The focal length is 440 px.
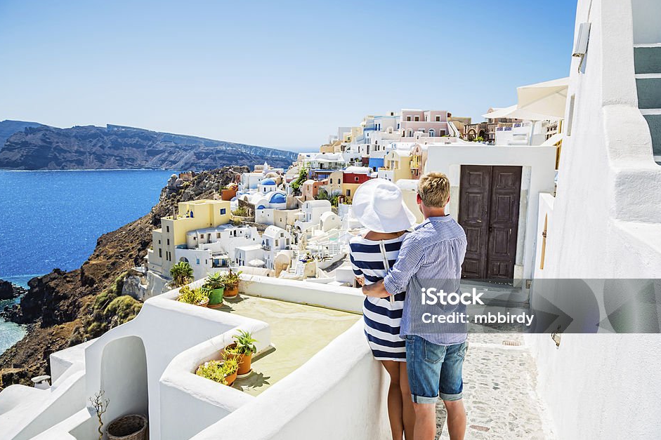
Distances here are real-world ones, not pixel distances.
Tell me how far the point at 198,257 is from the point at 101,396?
37594 mm

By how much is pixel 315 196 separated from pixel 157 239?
1869 centimetres

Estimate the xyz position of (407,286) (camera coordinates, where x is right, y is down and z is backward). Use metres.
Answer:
(0.41, 0.36, -2.34)

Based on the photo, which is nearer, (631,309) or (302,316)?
(631,309)

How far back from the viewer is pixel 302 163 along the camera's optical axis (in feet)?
242

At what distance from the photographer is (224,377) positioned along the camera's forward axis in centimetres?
327

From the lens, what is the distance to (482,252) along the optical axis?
7.36m

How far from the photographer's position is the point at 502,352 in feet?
15.8

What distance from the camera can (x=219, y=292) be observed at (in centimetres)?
548

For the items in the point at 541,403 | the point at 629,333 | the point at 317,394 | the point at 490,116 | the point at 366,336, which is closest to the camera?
the point at 629,333

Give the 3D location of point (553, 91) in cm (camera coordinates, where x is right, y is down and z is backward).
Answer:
(366, -210, -717)

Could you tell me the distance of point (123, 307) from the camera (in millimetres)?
41349

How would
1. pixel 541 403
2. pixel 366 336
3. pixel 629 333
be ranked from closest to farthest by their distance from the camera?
pixel 629 333
pixel 366 336
pixel 541 403

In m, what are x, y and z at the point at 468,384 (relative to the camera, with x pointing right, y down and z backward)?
(1.29, 1.55, -4.09)

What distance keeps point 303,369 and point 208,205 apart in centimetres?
4847

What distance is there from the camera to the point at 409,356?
2.37 meters

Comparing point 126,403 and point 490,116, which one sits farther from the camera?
point 490,116

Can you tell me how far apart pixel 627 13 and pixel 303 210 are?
46.4 meters

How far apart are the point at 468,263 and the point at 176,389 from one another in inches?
221

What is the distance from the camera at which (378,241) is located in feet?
7.96

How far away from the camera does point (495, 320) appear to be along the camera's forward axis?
19.4 feet

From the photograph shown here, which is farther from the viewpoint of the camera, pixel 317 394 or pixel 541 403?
pixel 541 403

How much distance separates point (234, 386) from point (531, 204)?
535cm
